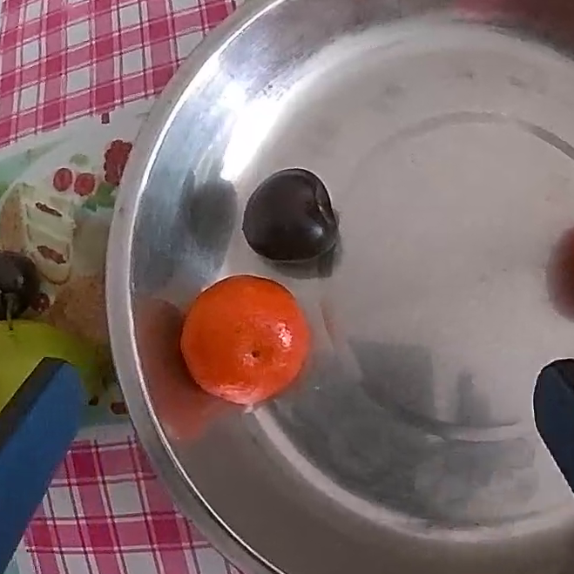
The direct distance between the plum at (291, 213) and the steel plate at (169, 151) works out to 43 millimetres.
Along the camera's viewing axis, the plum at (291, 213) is 160 millimetres out.
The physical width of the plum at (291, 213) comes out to 30 millimetres.
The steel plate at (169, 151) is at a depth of 163 millimetres.
